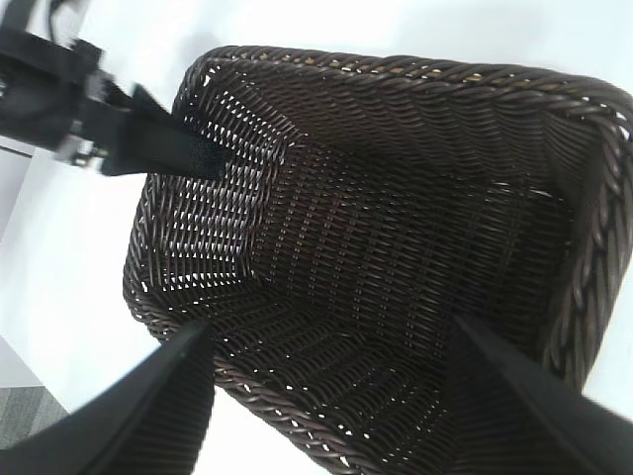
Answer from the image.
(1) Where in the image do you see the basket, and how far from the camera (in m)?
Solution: (396, 74), 0.251 m
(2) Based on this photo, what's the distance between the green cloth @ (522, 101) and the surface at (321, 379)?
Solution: No green cloth in view, so I can't say.
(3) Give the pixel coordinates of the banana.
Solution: I can't answer that: there isn't a banana in the photo.
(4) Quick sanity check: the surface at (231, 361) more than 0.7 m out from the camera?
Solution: No.
